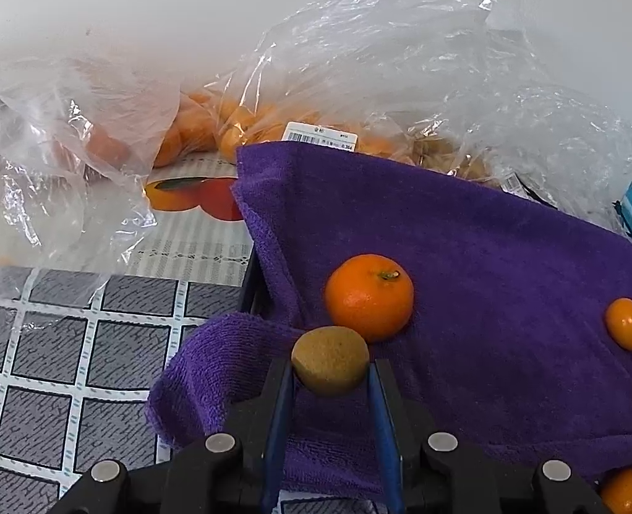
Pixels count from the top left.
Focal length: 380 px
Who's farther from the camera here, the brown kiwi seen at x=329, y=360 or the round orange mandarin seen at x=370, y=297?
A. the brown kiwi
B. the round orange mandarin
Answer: B. the round orange mandarin
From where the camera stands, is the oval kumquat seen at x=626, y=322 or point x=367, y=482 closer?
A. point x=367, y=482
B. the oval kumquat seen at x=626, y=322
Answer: A. point x=367, y=482
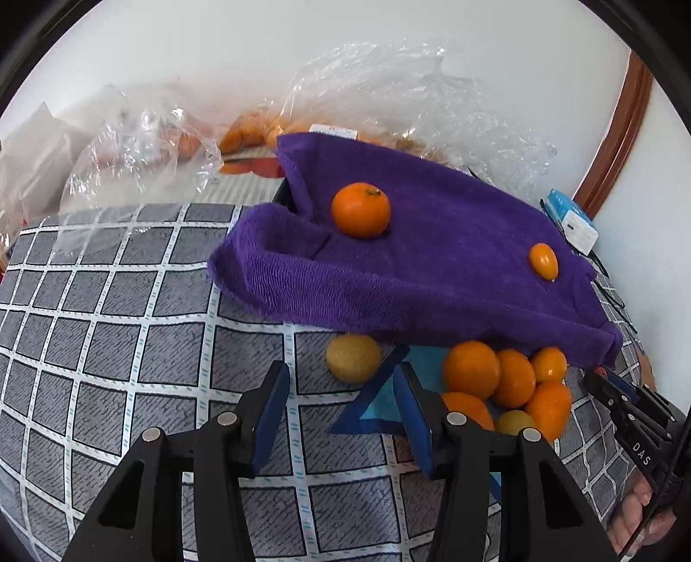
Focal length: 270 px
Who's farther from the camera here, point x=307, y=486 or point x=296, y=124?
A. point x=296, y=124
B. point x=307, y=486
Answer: A. point x=296, y=124
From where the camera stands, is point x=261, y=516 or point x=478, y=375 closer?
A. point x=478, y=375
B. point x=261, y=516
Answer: B. point x=261, y=516
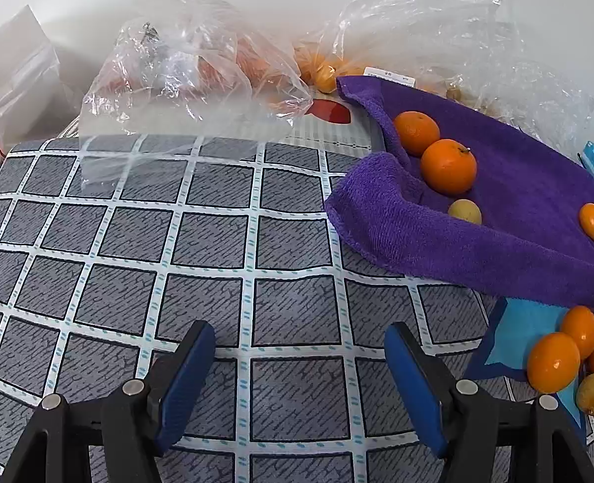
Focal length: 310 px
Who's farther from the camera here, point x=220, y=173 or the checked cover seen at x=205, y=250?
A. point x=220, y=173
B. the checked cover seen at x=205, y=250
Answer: A. point x=220, y=173
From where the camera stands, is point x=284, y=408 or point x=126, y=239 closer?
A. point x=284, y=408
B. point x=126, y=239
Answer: A. point x=284, y=408
